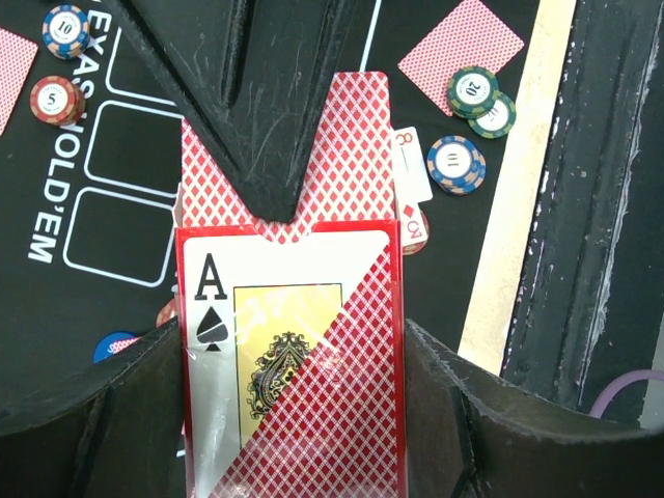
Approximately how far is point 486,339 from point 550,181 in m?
0.139

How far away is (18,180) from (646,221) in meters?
0.531

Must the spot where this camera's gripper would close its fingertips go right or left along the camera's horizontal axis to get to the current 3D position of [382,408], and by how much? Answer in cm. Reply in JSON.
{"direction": "right", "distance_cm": 2.6}

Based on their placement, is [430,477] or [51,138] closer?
[430,477]

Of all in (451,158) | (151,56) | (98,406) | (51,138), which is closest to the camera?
(98,406)

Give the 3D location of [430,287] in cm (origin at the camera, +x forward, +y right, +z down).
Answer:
(36.8, 8.0, 3.2)

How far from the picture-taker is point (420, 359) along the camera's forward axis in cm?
11.0

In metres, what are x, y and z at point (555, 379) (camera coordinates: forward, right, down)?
(0.360, 0.179, 0.104)

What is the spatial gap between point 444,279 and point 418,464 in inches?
10.58

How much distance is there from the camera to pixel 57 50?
374mm

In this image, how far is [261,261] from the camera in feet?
0.418

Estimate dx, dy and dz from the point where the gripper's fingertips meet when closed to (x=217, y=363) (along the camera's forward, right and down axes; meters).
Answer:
(-0.025, -0.019, 0.006)

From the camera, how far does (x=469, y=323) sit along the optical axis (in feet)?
1.201

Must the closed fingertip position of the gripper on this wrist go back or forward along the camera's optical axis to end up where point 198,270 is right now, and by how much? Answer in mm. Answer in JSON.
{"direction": "back", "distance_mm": 21}

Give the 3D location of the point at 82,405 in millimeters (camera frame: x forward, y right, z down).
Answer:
(75, -43, 27)

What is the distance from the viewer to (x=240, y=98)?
0.357ft

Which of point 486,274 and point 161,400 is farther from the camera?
point 486,274

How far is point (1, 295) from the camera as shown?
0.381 metres

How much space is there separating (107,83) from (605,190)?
1.411 feet

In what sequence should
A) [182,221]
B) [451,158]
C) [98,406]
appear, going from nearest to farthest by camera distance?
1. [98,406]
2. [182,221]
3. [451,158]

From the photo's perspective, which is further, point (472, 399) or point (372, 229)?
point (372, 229)

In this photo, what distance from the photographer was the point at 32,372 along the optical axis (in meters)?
0.378

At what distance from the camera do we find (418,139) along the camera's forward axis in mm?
375

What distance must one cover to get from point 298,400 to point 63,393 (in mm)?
60

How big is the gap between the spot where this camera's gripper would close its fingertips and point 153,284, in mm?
269

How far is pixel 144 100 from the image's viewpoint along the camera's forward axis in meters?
0.384

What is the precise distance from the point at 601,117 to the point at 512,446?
15.17 inches
